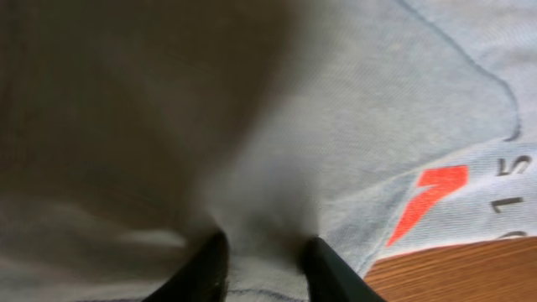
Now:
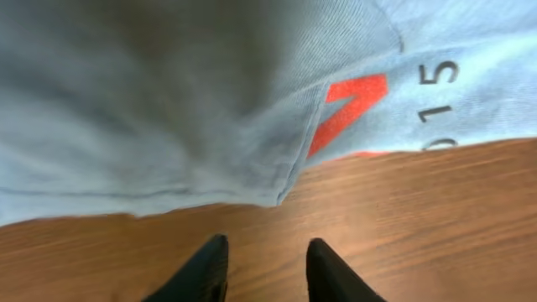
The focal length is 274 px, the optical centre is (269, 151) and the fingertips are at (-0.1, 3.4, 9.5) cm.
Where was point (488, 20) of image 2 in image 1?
out of view
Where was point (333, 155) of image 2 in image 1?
[408, 246]
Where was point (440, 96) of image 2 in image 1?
[511, 187]
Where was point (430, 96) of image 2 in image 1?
[502, 186]
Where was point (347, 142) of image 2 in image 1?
[423, 232]
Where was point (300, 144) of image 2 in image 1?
[381, 235]
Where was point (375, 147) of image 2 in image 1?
[452, 237]
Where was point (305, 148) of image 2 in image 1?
[386, 240]
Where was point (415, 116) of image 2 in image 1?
[488, 205]
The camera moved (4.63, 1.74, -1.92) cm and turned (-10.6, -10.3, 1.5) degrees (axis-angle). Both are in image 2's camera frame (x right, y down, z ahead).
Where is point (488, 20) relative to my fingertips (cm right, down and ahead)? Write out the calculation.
Same point in image 1: out of view, so can't triangulate
Depth by eye ≈ 9.2 cm
Right of the camera = (x - centre x) * depth / focal length = (488 - 269) * 9.2 / 274 = 7.4 cm
Down from the camera = (y - centre y) * depth / focal length = (20 - 151) * 9.2 / 274 = -4.4 cm
From the fingertips = (right, down, depth) - fingertips = (7.4, -4.4, 9.2) - (-0.1, 3.4, 9.5) = (7.5, -7.8, -0.3) cm
Would closing now pinch that exact spot? no
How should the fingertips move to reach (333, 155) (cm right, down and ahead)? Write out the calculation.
Same point in image 1: (408, 246)
Lens distortion: small
With the camera's turn undone = (408, 246) rotated by (10.6, 10.3, -1.5) degrees = (470, 195)
Parallax in x = 470 - 333 = 137 px
Pixels from centre = 470 - 269 = 201 px
Depth = (focal length * move right - pixels from centre * move ahead) / parallax = (274 * 4.63 - 201 * (-1.92)) / 137 = (1268.62 - (-385.92)) / 137 = 1654.54 / 137 = 12.1 cm
Right of the camera = (x - centre x) * depth / focal length = (333 - 269) * 12.1 / 274 = 2.8 cm
Down from the camera = (y - centre y) * depth / focal length = (155 - 151) * 12.1 / 274 = 0.2 cm
From the fingertips = (right, down, depth) - fingertips = (2.8, 0.2, 12.1) - (-0.1, 3.4, 9.5) = (2.9, -3.2, 2.6) cm
Would closing now pinch that exact spot? no
